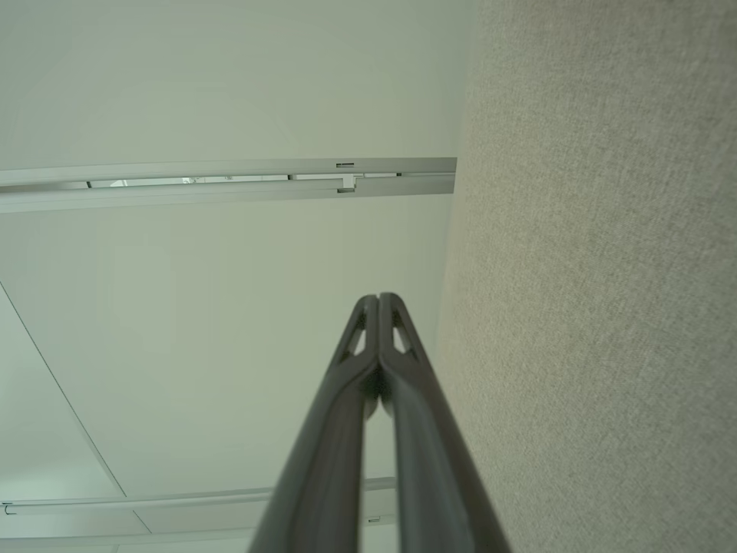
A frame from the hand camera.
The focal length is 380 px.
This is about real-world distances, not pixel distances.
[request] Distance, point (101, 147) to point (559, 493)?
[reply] roughly 856 mm
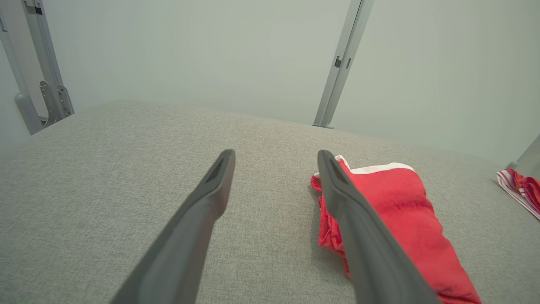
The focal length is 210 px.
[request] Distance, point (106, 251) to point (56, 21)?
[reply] roughly 853 mm
